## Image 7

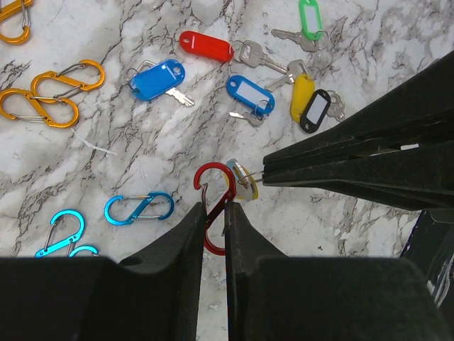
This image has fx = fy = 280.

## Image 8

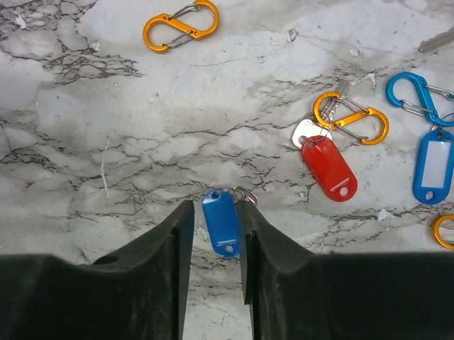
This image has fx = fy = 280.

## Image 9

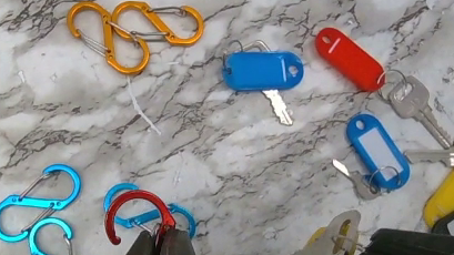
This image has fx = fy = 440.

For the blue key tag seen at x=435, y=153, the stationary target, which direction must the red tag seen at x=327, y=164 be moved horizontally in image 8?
Right
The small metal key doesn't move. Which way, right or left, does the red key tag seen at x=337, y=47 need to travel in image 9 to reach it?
Right
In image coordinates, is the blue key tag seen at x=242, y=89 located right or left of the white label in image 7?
Left
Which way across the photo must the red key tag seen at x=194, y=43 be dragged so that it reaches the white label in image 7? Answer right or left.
Right
